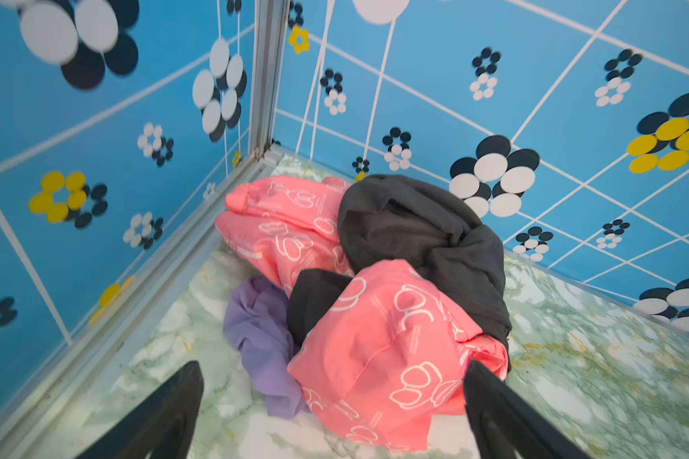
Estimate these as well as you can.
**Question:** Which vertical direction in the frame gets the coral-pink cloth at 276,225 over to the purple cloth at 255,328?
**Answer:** down

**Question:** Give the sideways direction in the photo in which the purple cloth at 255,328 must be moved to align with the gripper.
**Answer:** right

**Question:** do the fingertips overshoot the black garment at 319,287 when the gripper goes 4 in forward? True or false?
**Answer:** False.

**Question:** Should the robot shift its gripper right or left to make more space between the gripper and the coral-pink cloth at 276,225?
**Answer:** right

